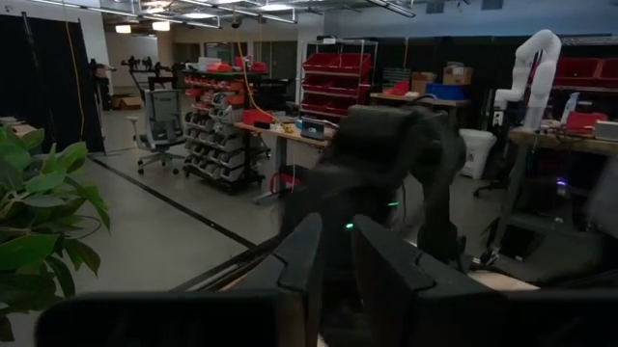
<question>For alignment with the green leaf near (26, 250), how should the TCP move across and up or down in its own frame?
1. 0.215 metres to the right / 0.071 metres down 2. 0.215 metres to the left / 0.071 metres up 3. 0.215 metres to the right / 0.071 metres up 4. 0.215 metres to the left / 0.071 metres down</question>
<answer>4. 0.215 metres to the left / 0.071 metres down</answer>
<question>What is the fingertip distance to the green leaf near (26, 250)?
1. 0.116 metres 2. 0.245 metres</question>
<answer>2. 0.245 metres</answer>
